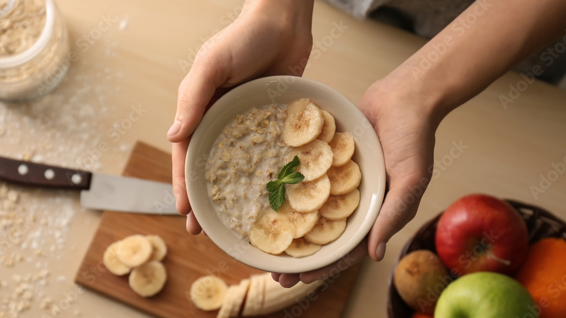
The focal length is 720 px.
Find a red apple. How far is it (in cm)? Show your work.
Pixel: (481, 236)
Edges: (436, 229), (527, 243)
Span in the image = √((527 - 436)² + (243 - 229)²) = 92 px
True span ≈ 7.8 cm
Depth = focal length × true span / span in the image = 720 × 7.8 / 92 = 61.0 cm
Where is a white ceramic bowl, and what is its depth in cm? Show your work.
Pixel: (285, 96)
Edges: (190, 142), (383, 196)
Span in the image = √((383 - 190)² + (196 - 142)²) = 200 px
True span ≈ 14.9 cm
Depth = focal length × true span / span in the image = 720 × 14.9 / 200 = 53.6 cm
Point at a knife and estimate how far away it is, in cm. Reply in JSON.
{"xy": [79, 180], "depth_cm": 65.4}
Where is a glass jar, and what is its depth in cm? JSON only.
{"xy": [7, 31], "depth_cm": 63.5}
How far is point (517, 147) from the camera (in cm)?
68.2
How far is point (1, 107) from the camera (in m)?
0.677
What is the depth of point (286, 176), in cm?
53.2
